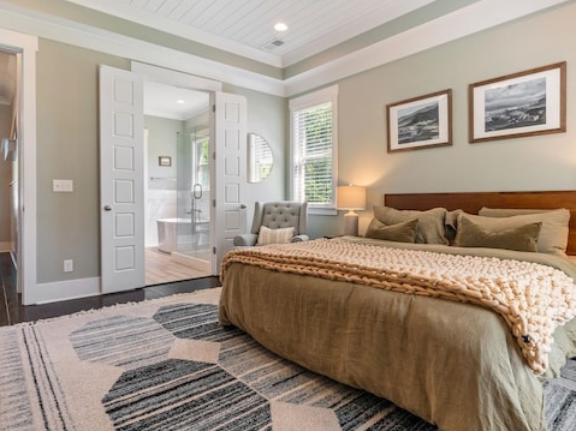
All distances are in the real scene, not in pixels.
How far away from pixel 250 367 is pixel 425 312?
1140 mm

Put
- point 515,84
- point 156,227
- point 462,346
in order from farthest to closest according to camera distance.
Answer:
point 156,227 > point 515,84 > point 462,346

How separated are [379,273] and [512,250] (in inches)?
49.2

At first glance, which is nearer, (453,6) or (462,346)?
(462,346)

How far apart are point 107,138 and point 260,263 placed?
8.19 ft

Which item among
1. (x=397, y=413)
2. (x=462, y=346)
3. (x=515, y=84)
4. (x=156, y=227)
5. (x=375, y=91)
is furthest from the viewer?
(x=156, y=227)

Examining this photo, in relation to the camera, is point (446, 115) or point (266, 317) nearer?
point (266, 317)

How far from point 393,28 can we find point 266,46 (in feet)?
5.49

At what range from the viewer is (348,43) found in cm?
416

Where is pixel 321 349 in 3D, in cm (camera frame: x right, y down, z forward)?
(18, 72, 194)

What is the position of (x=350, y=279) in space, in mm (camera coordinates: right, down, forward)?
(326, 327, 1852)

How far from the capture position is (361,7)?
11.7ft

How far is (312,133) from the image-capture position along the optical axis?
5008mm

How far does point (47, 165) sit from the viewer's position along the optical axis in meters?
3.58

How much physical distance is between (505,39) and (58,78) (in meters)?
4.20

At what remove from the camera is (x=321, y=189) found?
16.1 feet

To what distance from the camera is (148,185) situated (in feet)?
23.8

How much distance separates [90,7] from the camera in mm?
3569

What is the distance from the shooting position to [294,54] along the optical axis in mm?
4780

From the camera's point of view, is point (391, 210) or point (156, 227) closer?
point (391, 210)

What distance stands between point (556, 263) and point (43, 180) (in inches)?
167

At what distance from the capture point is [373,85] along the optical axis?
4101 mm

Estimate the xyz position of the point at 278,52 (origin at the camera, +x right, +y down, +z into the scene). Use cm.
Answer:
(-12, -221, 478)
